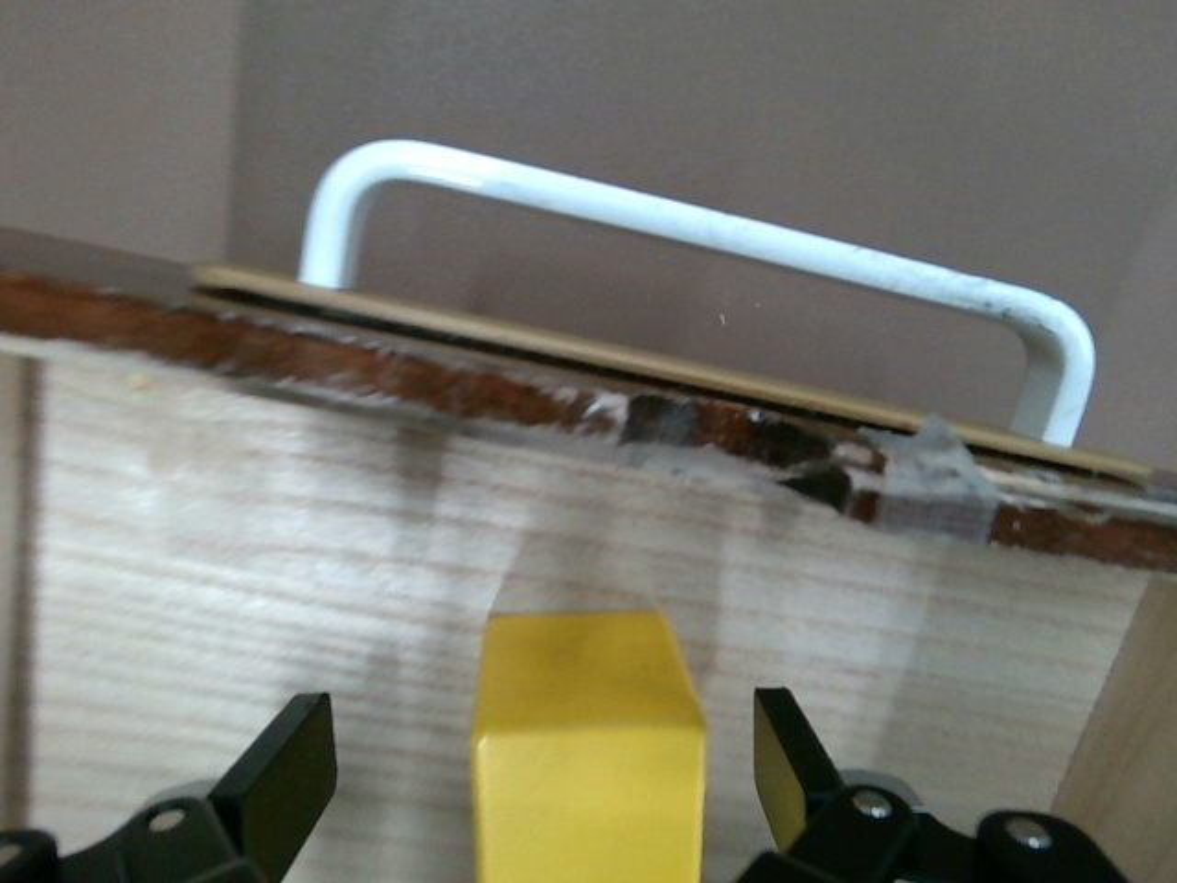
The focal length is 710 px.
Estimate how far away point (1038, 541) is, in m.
0.116
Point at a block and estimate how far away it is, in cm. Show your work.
Position in the image: (589, 745)
Edges: (473, 746), (705, 746)
Apparent span = 705 - 473 = 232 px
Physical span ≈ 4.6 cm
Distance = focal length × physical span / apparent span = 710 × 4.6 / 232 = 14.1 cm
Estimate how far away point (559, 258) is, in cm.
27.6
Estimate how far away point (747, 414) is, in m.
0.121
